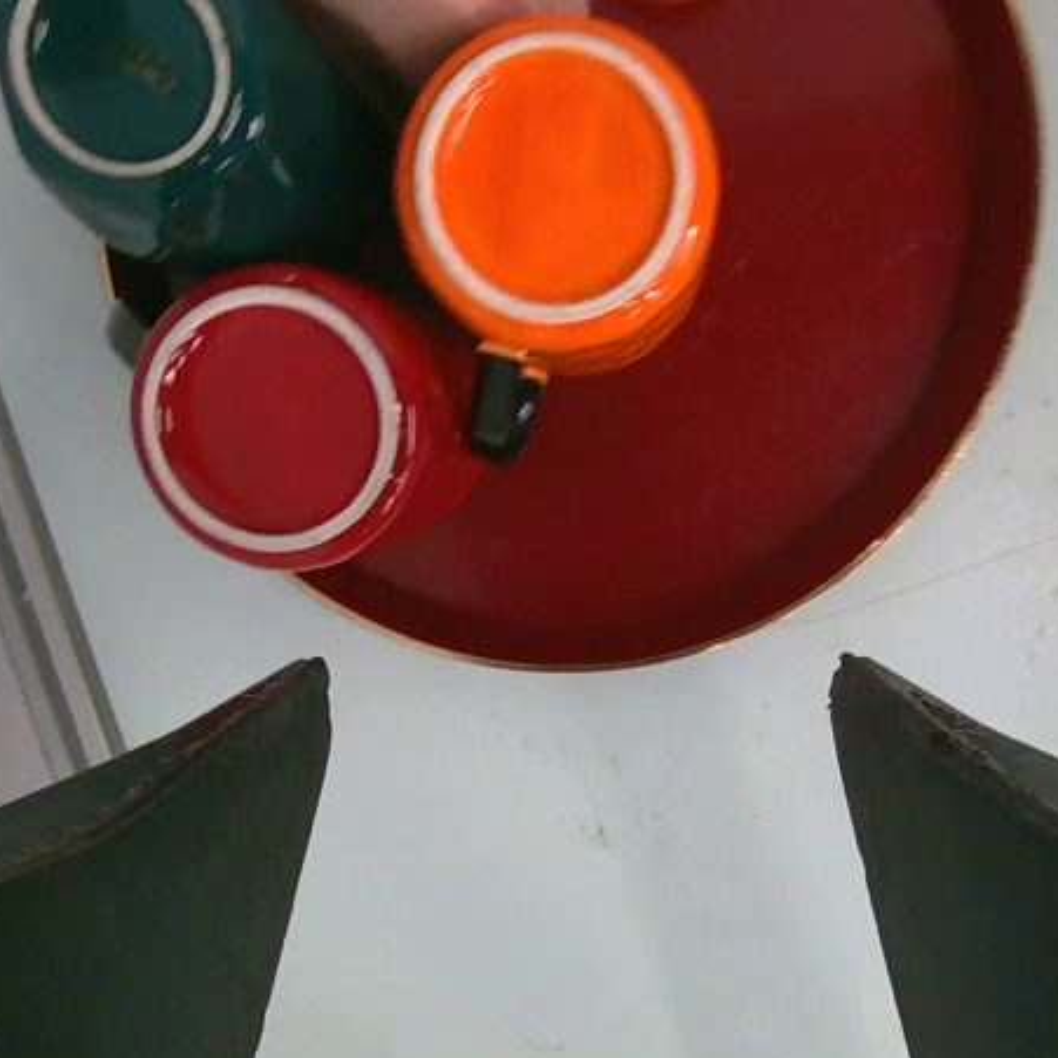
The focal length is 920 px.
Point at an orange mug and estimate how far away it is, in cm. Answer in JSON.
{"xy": [554, 165], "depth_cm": 22.7}
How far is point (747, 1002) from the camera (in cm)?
35.1
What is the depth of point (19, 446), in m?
0.34
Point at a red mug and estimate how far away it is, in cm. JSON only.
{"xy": [294, 399], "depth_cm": 23.6}
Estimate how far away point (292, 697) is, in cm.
13.0
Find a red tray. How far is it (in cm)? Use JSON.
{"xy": [690, 491], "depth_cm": 31.9}
